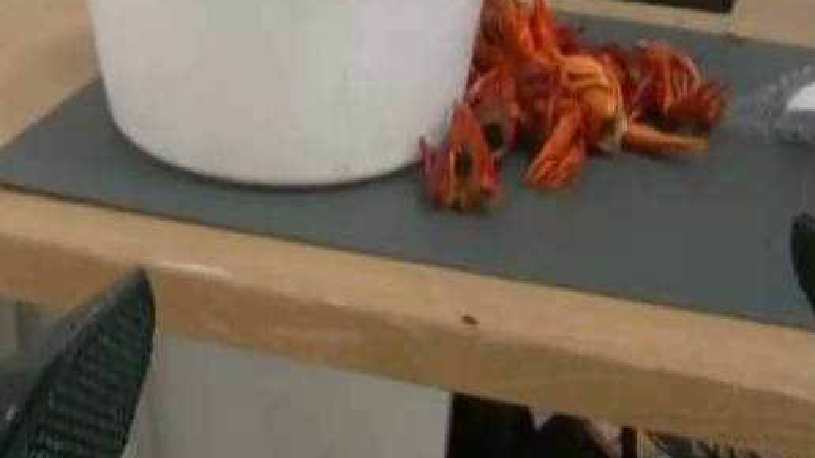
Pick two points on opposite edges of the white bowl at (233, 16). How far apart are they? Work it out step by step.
True span ~ 17.5 cm
Endpoints: (91, 10), (476, 27)
Span in the image = sqrt((476 - 91)**2 + (27 - 10)**2) = 385 px
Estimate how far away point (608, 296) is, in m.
0.31
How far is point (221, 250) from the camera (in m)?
0.31
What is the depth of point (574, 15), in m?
0.67
